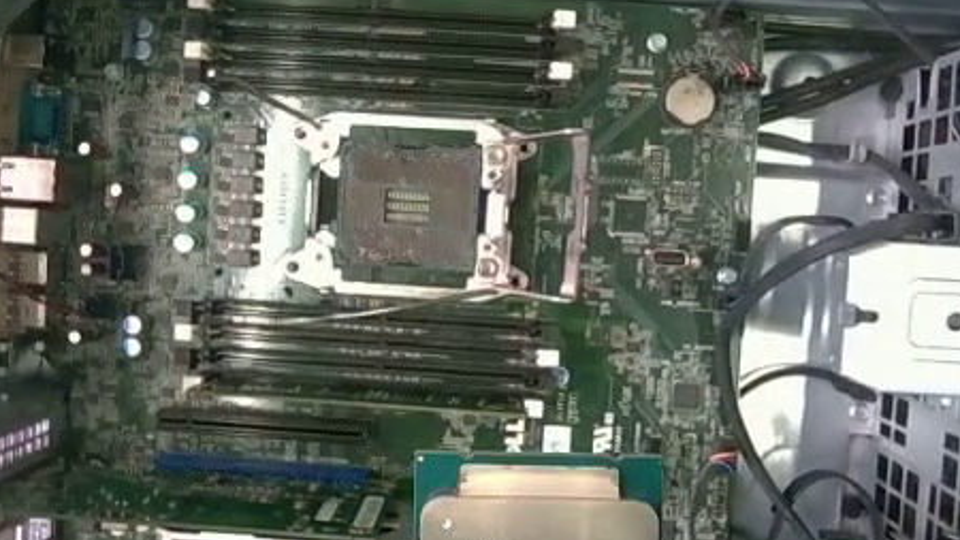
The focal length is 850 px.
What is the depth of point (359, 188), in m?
0.354
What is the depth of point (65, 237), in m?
0.356
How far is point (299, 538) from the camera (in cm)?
28.9
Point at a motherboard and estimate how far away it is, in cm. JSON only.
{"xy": [350, 231], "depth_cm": 35.5}
